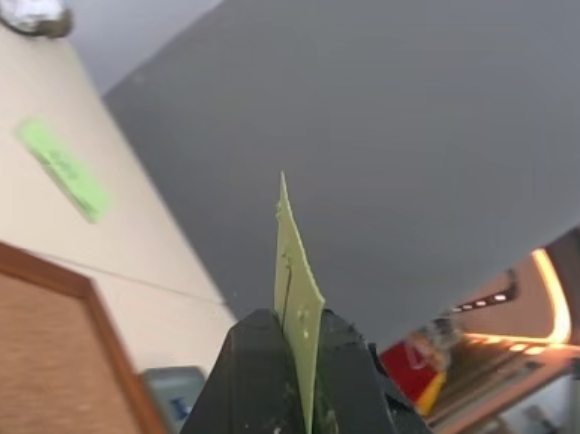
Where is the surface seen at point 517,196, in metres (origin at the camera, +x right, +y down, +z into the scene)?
(0.331, -0.028, 0.905)

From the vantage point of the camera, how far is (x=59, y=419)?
0.205 m

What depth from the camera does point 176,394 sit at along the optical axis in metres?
0.331

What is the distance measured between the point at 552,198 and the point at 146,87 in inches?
24.21

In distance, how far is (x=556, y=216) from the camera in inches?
36.47

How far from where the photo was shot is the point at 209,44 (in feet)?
2.753

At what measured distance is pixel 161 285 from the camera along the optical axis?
46.8 cm

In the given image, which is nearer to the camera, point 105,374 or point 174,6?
point 105,374

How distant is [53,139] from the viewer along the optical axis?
44.9cm

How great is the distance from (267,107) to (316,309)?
31.28 inches

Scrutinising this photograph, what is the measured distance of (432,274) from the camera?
2.987ft

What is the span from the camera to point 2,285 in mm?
229

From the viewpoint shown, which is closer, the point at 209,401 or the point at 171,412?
the point at 209,401

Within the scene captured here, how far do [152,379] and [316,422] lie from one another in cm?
27.3

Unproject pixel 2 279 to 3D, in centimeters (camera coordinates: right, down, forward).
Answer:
(-11.9, 2.5, 23.2)

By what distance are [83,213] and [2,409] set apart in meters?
0.246

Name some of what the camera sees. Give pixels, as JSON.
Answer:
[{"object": "green note", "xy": [294, 295]}]

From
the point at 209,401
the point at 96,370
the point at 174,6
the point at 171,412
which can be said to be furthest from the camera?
the point at 174,6
